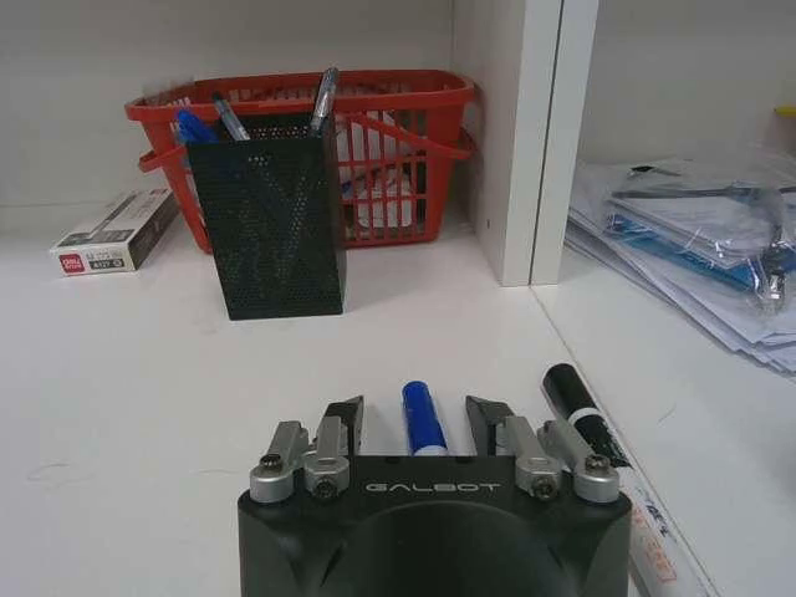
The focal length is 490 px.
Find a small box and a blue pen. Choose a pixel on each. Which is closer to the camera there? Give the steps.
Small box: pixel (115, 233), depth ~ 37.7 cm
Blue pen: pixel (424, 419), depth ~ 20.1 cm
Compare the depths: 20.1 < 37.7
Closer to the camera: blue pen
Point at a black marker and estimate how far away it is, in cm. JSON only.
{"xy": [581, 413], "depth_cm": 20.3}
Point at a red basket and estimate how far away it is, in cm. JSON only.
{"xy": [373, 138], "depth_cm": 33.2}
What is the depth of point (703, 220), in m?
0.304
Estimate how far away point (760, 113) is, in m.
0.506
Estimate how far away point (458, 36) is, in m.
0.430
